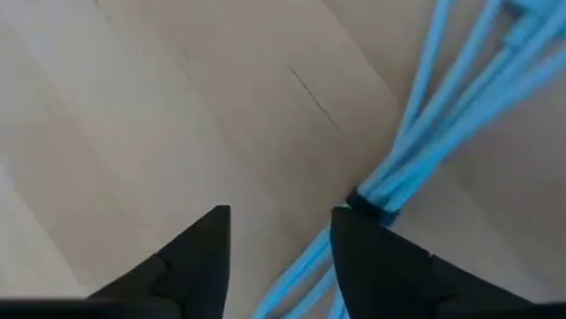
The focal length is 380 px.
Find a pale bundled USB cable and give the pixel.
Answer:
(427, 123)

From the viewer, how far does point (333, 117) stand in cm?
11.1

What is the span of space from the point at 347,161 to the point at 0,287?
0.564 ft

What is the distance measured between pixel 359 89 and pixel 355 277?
1.98 inches

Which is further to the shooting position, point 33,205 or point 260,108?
point 33,205

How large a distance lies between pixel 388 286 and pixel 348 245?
0.064 ft

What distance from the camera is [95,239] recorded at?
0.474 ft

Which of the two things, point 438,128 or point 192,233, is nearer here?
point 192,233

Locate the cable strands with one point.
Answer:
(290, 316)

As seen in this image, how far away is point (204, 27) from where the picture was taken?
0.12m

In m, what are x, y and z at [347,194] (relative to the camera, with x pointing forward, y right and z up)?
(0.114, 0.019, -0.010)

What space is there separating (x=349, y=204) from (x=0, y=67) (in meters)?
0.14

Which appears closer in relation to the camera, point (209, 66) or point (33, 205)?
point (209, 66)

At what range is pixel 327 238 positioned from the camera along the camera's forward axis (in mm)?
117

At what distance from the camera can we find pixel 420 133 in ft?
0.34

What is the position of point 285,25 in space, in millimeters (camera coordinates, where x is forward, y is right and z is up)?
(110, 0, 39)

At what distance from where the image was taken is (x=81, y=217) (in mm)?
145

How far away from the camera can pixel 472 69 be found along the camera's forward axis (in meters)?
0.10

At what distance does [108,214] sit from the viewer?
0.461 ft

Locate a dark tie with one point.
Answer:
[368,204]
